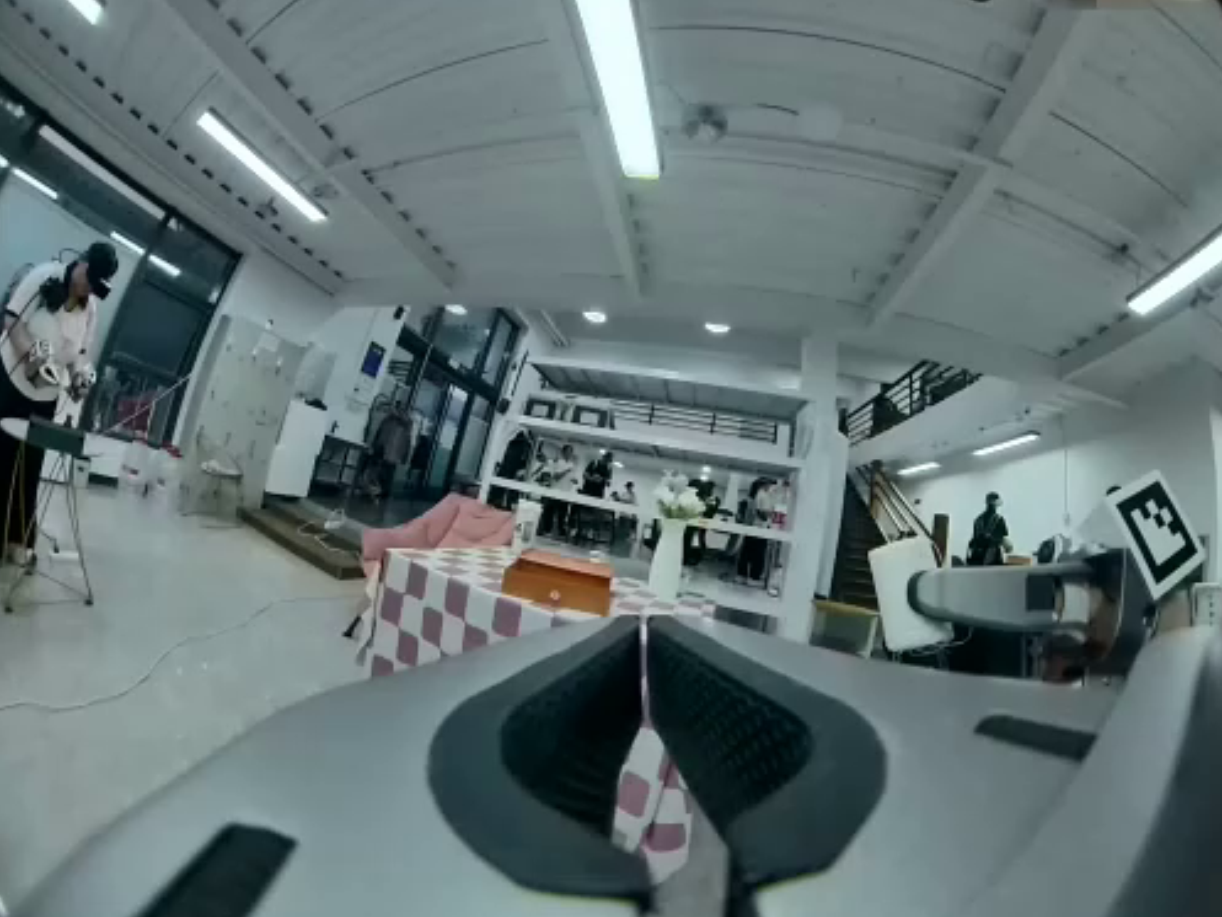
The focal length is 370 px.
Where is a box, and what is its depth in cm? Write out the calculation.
Pixel: (559, 586)
Endpoints: (507, 570), (611, 591)
Apparent span = √((611 − 507)² + (591 − 570)²) = 106 px
Actual span ≈ 23.3 cm
Depth = focal length × actual span ÷ apparent span = 370 × 23.3 ÷ 106 = 81.3 cm
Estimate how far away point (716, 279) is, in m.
2.867
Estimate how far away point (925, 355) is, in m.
2.605
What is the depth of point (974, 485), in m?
4.546
